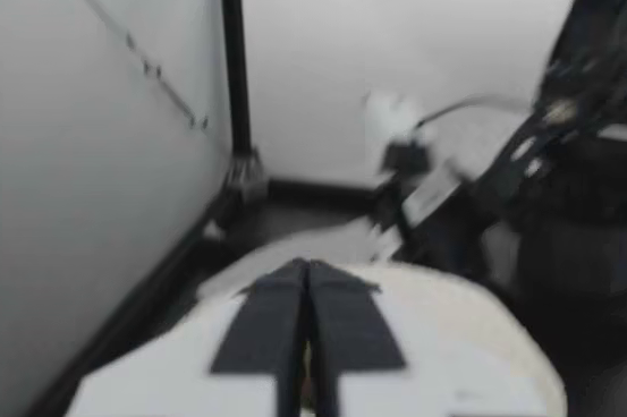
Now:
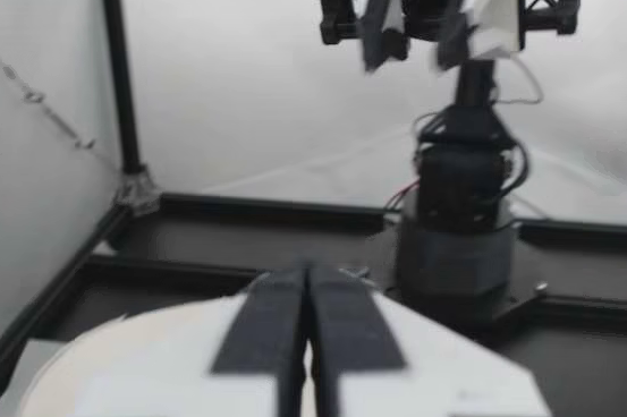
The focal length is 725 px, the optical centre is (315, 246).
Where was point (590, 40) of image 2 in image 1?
out of view
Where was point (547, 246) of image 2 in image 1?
out of view
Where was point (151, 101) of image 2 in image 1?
[264, 83]
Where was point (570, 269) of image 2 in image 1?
out of view
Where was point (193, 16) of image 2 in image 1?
out of view
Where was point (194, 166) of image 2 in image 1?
[304, 151]
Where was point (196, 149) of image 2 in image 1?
[307, 134]
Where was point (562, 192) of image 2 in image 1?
out of view
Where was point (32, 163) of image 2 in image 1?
[147, 139]
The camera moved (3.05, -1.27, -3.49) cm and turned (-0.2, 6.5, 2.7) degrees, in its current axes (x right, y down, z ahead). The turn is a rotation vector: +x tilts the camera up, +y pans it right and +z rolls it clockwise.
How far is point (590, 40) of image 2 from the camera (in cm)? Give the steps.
In image 1: out of view, so can't triangulate
Estimated depth ≈ 69.4 cm
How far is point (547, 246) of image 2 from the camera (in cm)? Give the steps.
In image 1: out of view, so can't triangulate
Estimated depth ≈ 68.9 cm
